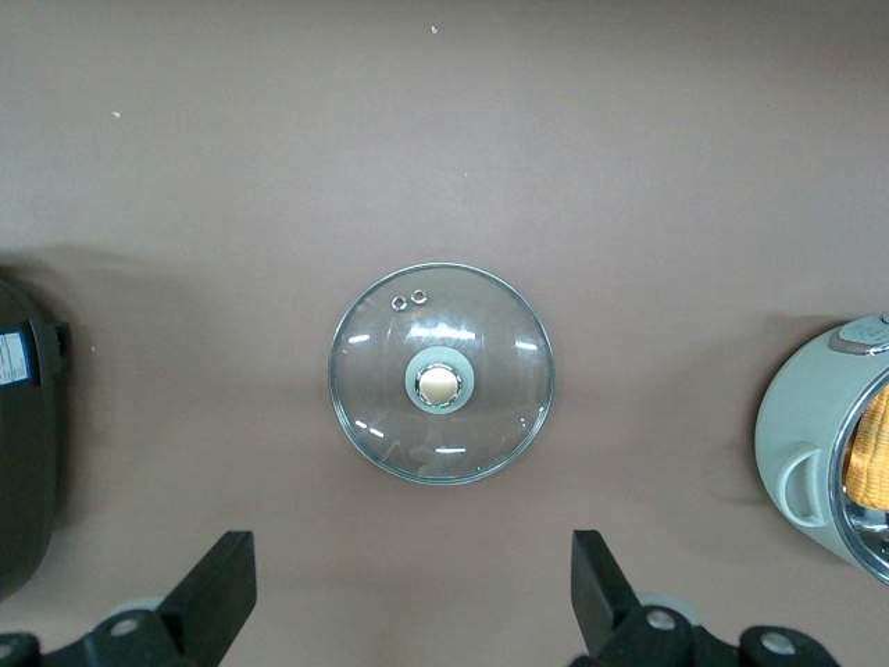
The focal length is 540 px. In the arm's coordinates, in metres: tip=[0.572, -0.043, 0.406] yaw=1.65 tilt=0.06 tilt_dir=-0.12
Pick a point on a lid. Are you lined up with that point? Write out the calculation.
Lid: at (442, 353)
Where the gripper would land: (443, 345)
Error right in the picture ≈ -0.001 m
Error up in the picture ≈ -0.008 m
Picture right, in the arm's axes = (cos(yaw), sin(yaw)) = (cos(1.65), sin(1.65)) = (-0.079, 0.997)
Picture up, in the arm's axes = (-sin(yaw), cos(yaw)) = (-0.997, -0.079)
Move = error right × picture right + error up × picture up = -0.001 × (-0.079, 0.997) + (-0.008) × (-0.997, -0.079) = (0.008, 0.000) m
Target = tip + move = (0.572, -0.043) + (0.008, 0.000) = (0.580, -0.043) m
Distance to move = √(0.008² + 0.000²) = 0.008 m
Lined up (within 0.02 m)? 0.008 < 0.02, so yes
